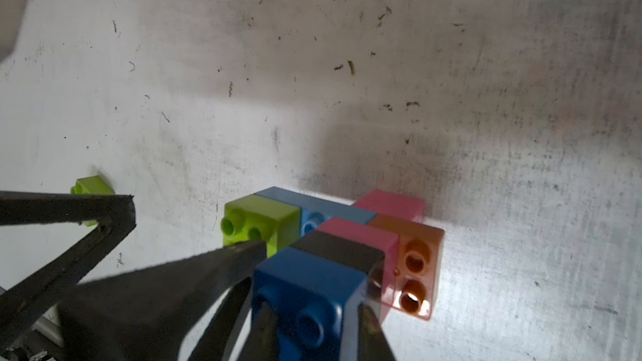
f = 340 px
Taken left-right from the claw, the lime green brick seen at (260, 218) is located 28 mm left.
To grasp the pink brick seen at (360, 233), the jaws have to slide right.
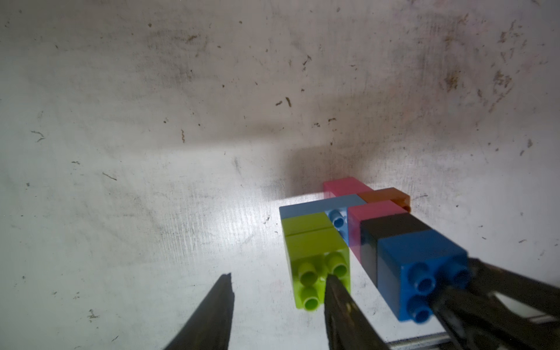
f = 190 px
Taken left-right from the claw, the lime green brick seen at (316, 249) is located 20 mm right.
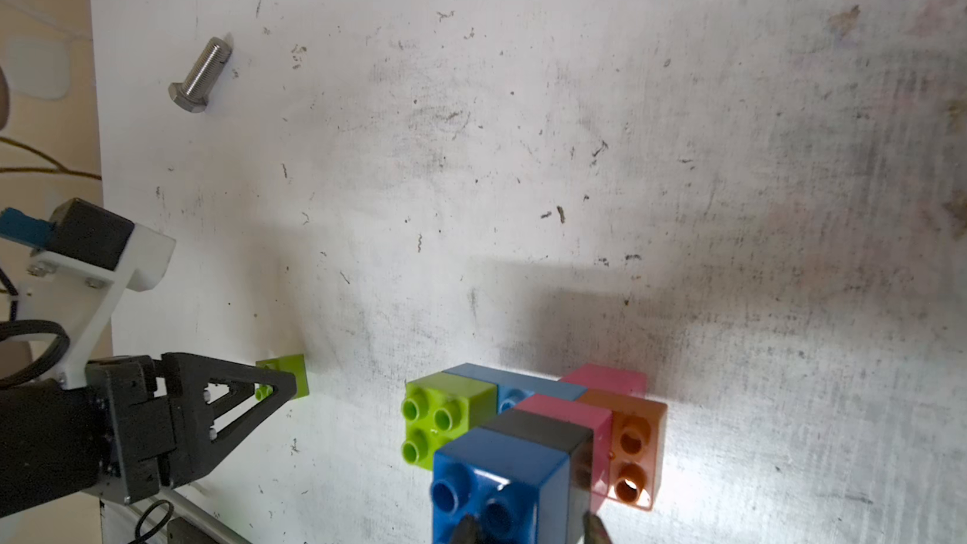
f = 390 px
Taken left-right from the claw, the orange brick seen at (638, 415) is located 39 mm right.
